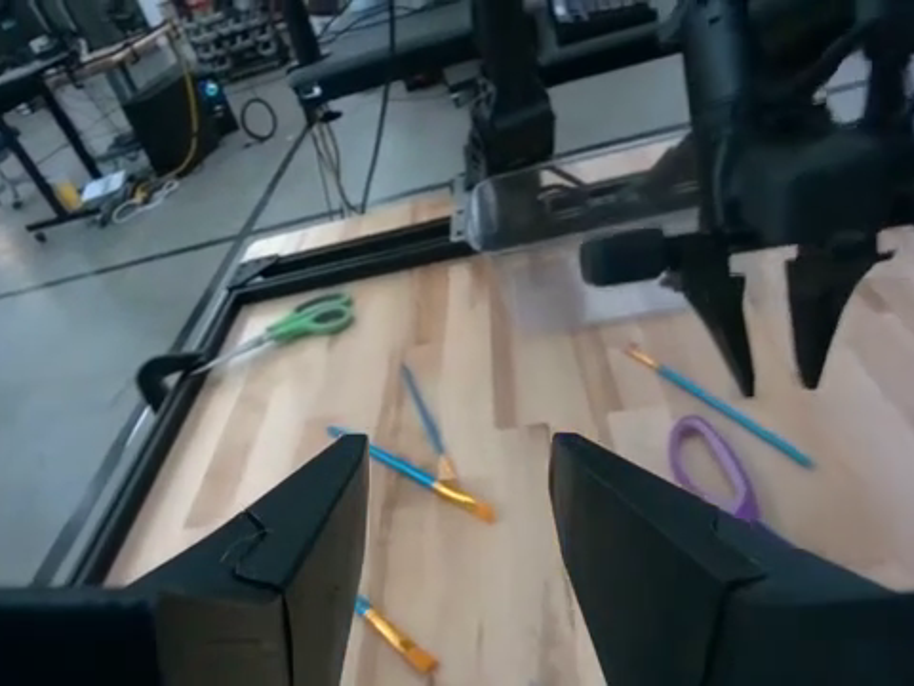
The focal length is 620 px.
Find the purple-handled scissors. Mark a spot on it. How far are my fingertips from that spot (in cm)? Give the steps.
Where the fingertips would meet: at (462, 456), depth ≈ 11.0 cm
Purple-handled scissors: at (694, 425), depth ≈ 43.5 cm
Forward = object depth - fingertip depth = 43.5 - 11.0 = 32.5 cm
Right of the fingertips ≈ 19.5 cm
Down from the fingertips ≈ 3.5 cm
Straight-line distance = √(forward² + right² + down²) = √(32.5² + 19.5² + 3.5²) = 38.1 cm
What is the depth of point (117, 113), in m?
5.01
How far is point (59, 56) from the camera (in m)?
4.03
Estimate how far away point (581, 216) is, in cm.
62.4
